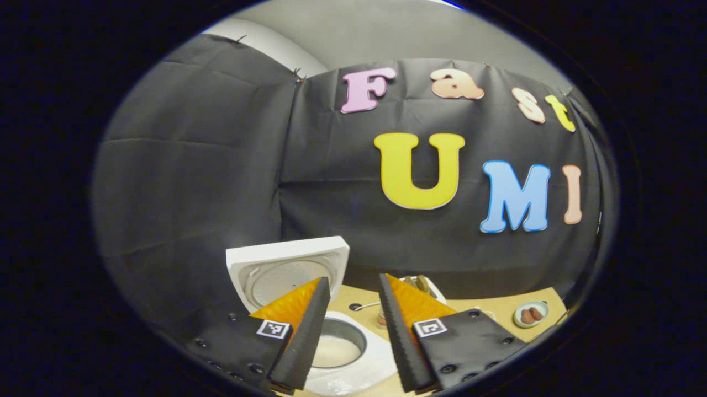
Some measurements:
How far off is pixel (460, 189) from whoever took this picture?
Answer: 584 mm.
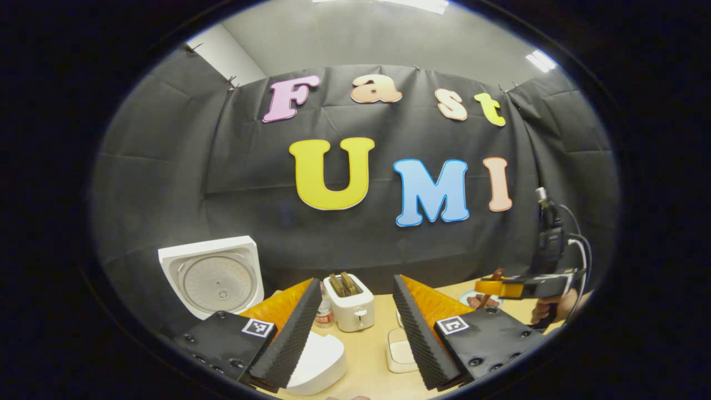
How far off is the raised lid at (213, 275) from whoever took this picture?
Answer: 273 mm.
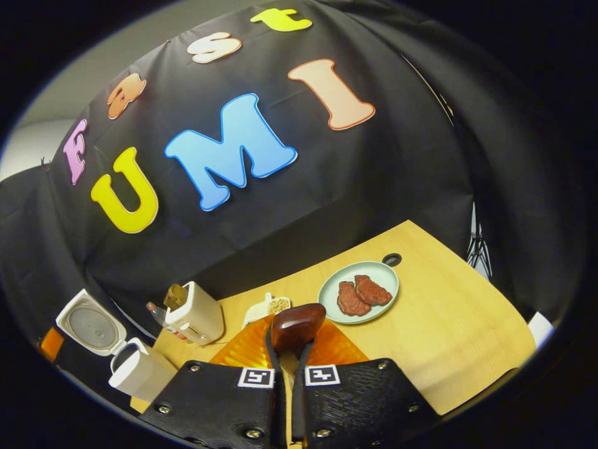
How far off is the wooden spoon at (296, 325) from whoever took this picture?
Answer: 85 mm.
